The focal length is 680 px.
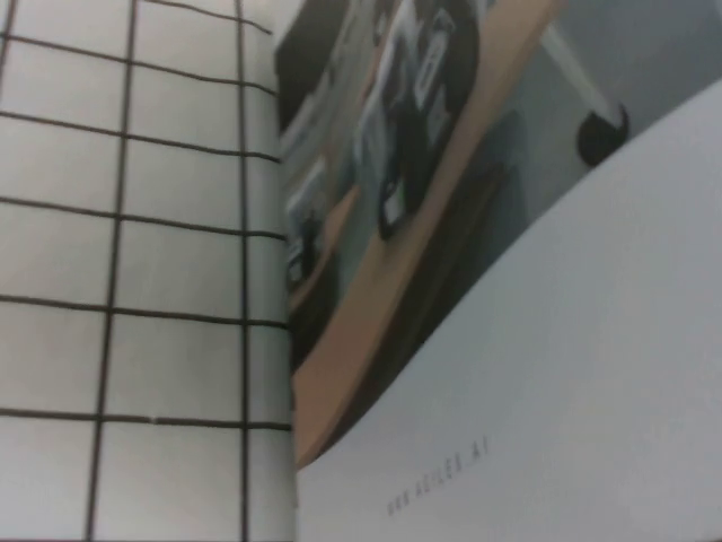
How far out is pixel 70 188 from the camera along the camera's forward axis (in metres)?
0.300

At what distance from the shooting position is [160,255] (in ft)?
0.991

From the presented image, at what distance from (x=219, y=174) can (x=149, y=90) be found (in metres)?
0.055

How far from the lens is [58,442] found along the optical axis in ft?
0.820

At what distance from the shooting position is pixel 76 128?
31.5 centimetres

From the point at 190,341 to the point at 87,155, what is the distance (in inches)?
3.91

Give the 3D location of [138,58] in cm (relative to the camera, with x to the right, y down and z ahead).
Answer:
(-11.0, -11.5, 34.7)

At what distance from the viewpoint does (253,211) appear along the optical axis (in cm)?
33.2

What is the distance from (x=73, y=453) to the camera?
25.0cm

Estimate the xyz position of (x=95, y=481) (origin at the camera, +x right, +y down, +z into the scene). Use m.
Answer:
(-0.094, 0.070, 0.248)

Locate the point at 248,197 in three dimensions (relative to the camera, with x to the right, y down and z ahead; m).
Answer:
(-0.053, -0.044, 0.336)

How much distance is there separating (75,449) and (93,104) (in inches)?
6.45

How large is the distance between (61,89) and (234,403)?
16.8cm

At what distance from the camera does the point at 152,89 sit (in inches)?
13.47

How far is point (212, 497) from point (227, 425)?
1.13 inches

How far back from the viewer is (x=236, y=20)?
0.388m

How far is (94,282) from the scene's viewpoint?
284 millimetres
